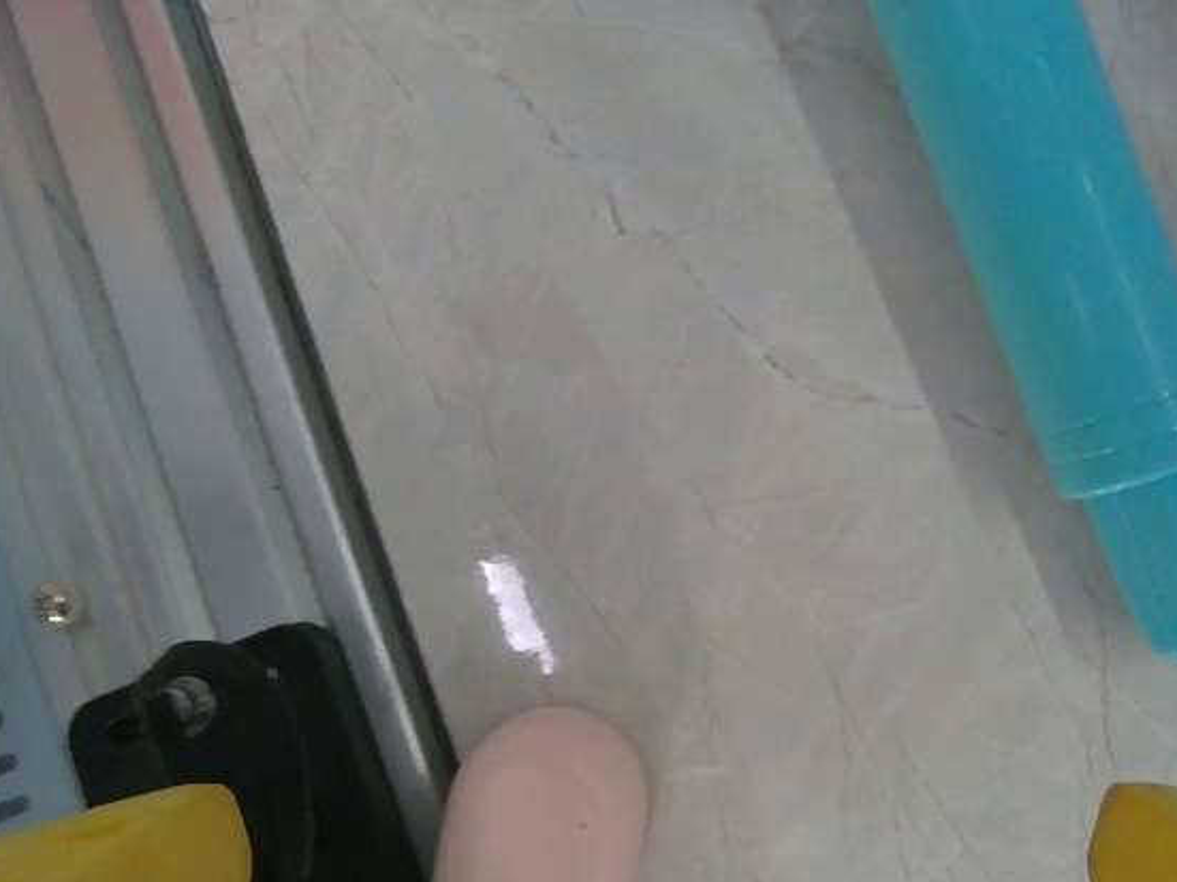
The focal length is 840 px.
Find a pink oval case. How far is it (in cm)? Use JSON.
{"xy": [541, 859], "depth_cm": 16.5}
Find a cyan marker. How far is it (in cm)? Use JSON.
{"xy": [1069, 278], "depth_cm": 14.9}
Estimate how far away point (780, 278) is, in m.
0.185
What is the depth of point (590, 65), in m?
0.193
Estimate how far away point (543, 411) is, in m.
0.192
